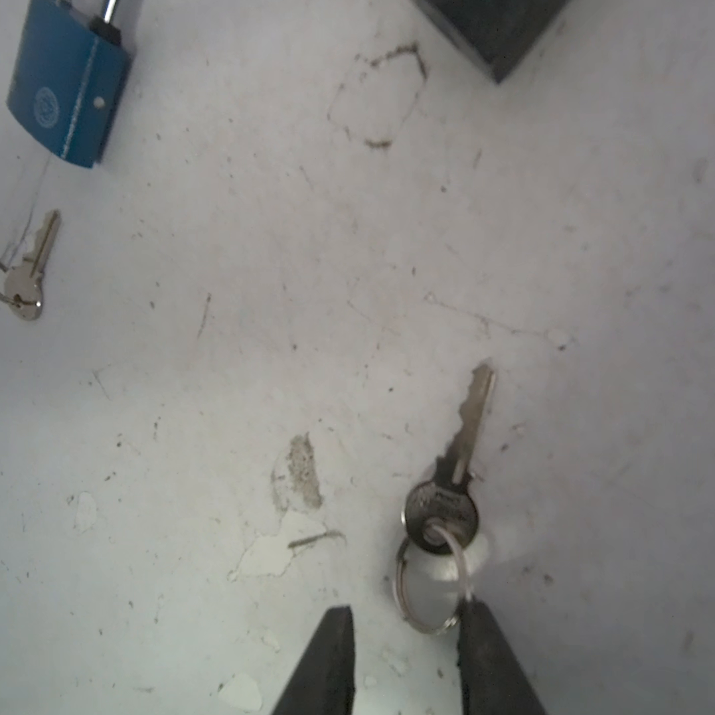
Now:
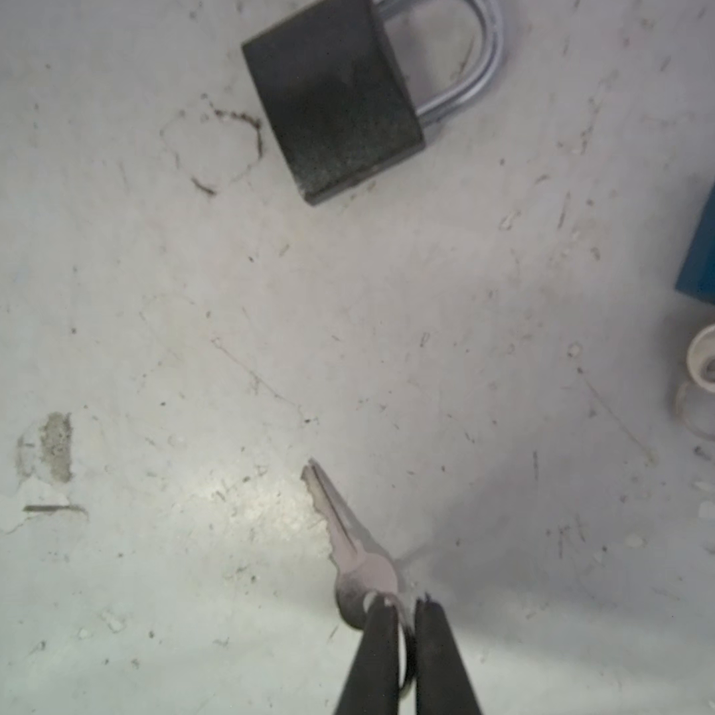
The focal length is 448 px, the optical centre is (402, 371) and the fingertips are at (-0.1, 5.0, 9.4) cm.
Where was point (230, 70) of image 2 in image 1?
[375, 15]
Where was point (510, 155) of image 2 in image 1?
out of view
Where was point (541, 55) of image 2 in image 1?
out of view
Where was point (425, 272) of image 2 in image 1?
[670, 84]
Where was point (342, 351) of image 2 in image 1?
[582, 241]
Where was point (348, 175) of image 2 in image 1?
[537, 14]
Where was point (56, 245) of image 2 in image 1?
[265, 272]
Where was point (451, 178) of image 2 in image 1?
out of view
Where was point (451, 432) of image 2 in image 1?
out of view
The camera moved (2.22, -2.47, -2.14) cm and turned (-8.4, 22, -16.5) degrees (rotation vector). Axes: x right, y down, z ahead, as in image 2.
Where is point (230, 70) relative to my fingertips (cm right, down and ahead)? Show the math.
Match in image 1: (375, 15)
Lens distortion: small
Without the rotation = (375, 15) rotated by (8.4, -22, 16.5) degrees = (315, -152)
Shift in y = -152 - 70 = -222 px
Pixels from centre = -152 - 371 = -523 px
Depth = (focal length × move down - pixels from centre × move ahead) / shift = (448 × (-2.47) - (-523) × (-2.14)) / (-222) = (-1106.56 - 1119.22) / (-222) = -2225.78 / (-222) = 10.0 cm
Right of the camera ≈ -3.8 cm
Down from the camera ≈ -6.3 cm
From the fingertips = (right, down, depth) - fingertips = (-3.8, -6.3, 10.0) - (-0.1, 5.0, 9.4) = (-3.7, -11.3, 0.6) cm
Between the fingers? no
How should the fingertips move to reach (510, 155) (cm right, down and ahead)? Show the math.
Match in image 1: out of view, so can't triangulate
Estimated depth ≈ 9.9 cm
Right of the camera ≈ 2.4 cm
Down from the camera ≈ -4.5 cm
From the fingertips = (right, down, depth) - fingertips = (2.4, -4.5, 9.9) - (-0.1, 5.0, 9.4) = (2.5, -9.5, 0.5) cm
Between the fingers? no
